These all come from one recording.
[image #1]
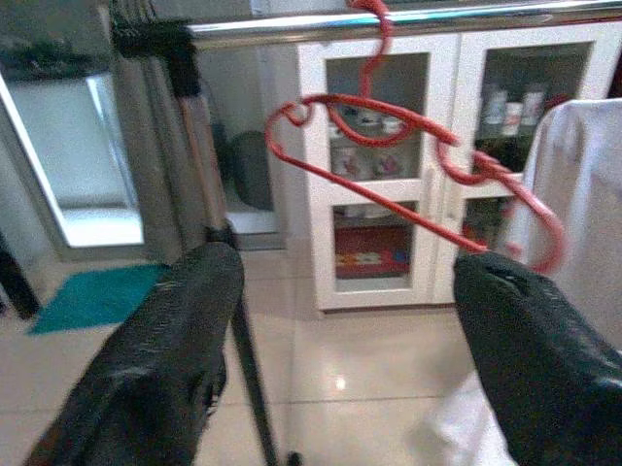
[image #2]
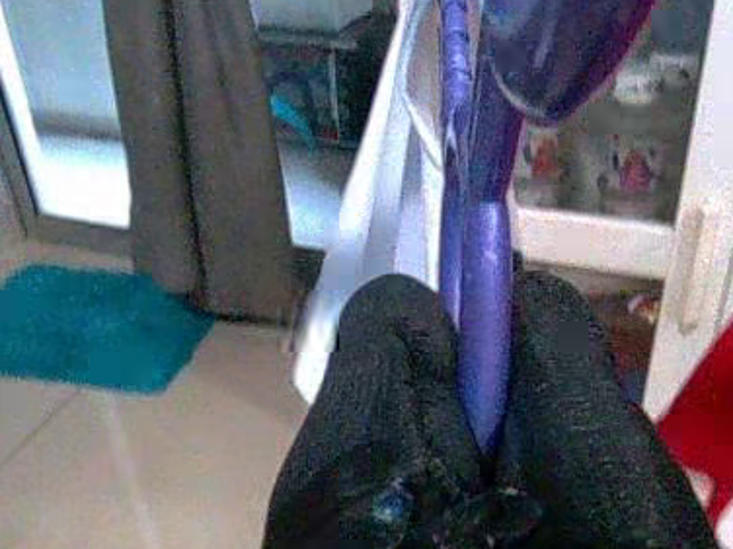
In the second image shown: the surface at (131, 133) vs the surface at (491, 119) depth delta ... 1.180 m.
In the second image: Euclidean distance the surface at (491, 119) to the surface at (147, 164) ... 1.258 m.
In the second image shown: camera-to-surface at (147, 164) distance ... 1.267 m.
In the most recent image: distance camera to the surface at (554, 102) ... 0.062 m.
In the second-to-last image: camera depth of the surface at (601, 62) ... 0.861 m.
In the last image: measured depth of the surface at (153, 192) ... 1.285 m.
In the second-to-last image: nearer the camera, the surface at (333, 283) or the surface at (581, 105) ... The surface at (581, 105).
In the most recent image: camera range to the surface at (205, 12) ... 1.129 m.
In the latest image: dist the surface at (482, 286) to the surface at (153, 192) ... 1.265 m.
